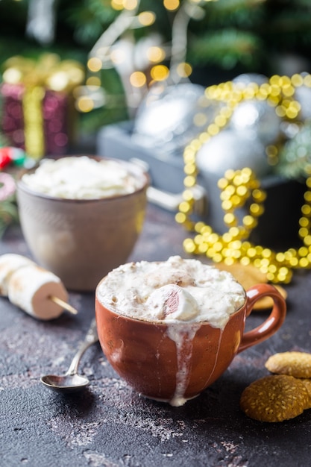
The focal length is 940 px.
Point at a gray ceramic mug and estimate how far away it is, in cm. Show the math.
Location: (83, 230)
Opposite edges: (26, 242), (144, 217)
Apparent span = sqrt((144 - 26)**2 + (242 - 217)**2) = 121 px
Physical span ~ 9.3 cm
Distance from the camera = focal length * physical span / apparent span = 940 * 9.3 / 121 = 72.2 cm
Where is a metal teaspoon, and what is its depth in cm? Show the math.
Location: (72, 371)
Opposite edges: (58, 392), (95, 321)
Apparent span = sqrt((95 - 58)**2 + (392 - 321)**2) = 80 px
Physical span ~ 5.3 cm
Distance from the camera = focal length * physical span / apparent span = 940 * 5.3 / 80 = 62.3 cm
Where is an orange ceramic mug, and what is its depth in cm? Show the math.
Location: (185, 356)
Opposite edges: (109, 360), (279, 327)
Apparent span = sqrt((279 - 109)**2 + (360 - 327)**2) = 173 px
Physical span ~ 10.8 cm
Distance from the camera = focal length * physical span / apparent span = 940 * 10.8 / 173 = 58.7 cm
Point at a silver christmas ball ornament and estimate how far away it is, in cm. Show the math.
Location: (173, 116)
Opposite edges: (132, 136), (207, 99)
Apparent span = sqrt((207 - 132)**2 + (136 - 99)**2) = 84 px
Physical span ~ 8.1 cm
Distance from the camera = focal length * physical span / apparent span = 940 * 8.1 / 84 = 90.6 cm
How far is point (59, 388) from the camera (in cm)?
60.8
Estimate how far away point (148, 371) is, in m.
0.586
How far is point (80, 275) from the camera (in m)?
0.740
